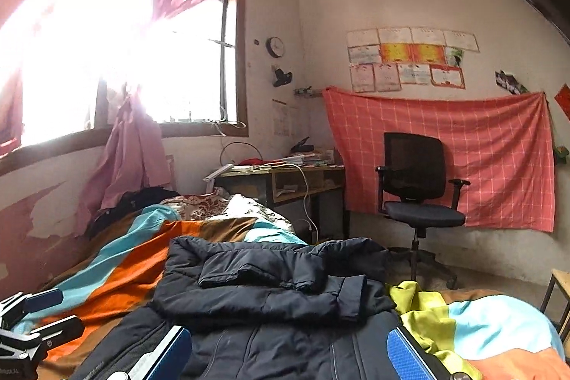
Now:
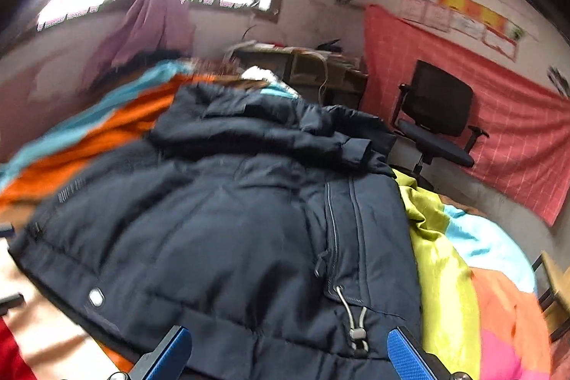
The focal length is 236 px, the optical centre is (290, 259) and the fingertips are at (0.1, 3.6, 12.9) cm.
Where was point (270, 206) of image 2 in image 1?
out of view
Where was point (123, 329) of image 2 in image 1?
out of view
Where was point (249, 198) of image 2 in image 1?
out of view
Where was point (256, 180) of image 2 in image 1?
[264, 368]
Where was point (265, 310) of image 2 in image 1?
out of view
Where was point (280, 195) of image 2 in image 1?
out of view
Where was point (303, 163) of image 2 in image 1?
[305, 329]
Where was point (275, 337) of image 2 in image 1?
out of view
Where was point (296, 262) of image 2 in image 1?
out of view
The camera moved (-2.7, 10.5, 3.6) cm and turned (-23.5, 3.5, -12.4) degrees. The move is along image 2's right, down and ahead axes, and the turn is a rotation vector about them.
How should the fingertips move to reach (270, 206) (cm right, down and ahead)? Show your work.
In image 1: out of view, so can't triangulate
Depth ≈ 24.3 cm
Right of the camera = (x - centre x) * depth / focal length = (270 - 290) * 24.3 / 236 = -2.1 cm
Down from the camera = (y - centre y) * depth / focal length = (206 - 259) * 24.3 / 236 = -5.5 cm
From the fingertips = (right, down, depth) - fingertips = (-2.1, -5.5, 24.3) - (0.1, 3.6, 12.9) = (-2.2, -9.1, 11.4) cm
Is that point where the fingertips would close? no
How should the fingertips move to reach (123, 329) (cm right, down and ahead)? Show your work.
In image 1: out of view, so can't triangulate
Depth ≈ 15.7 cm
Right of the camera ≈ -14.2 cm
Down from the camera ≈ 5.9 cm
From the fingertips = (right, down, depth) - fingertips = (-14.2, 5.9, 15.7) - (0.1, 3.6, 12.9) = (-14.3, 2.3, 2.8) cm
Is that point where the fingertips would close? no
